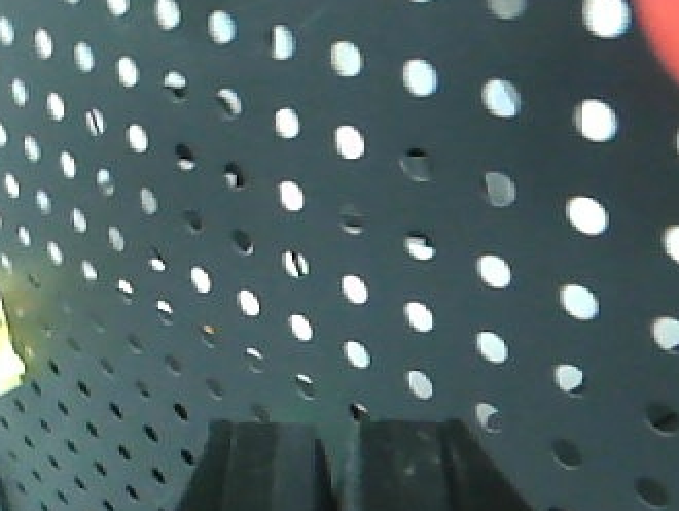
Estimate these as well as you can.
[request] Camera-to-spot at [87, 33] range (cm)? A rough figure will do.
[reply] approximately 24 centimeters
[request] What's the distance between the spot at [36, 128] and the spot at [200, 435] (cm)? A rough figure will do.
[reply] approximately 9 centimeters
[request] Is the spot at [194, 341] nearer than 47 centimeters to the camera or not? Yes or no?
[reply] yes
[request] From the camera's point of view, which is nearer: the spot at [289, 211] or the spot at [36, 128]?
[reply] the spot at [289, 211]
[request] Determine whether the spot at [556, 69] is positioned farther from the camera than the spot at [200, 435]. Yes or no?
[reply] no
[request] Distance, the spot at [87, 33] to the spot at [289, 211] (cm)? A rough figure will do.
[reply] approximately 7 centimeters
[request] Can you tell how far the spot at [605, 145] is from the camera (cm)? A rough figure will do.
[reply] approximately 16 centimeters
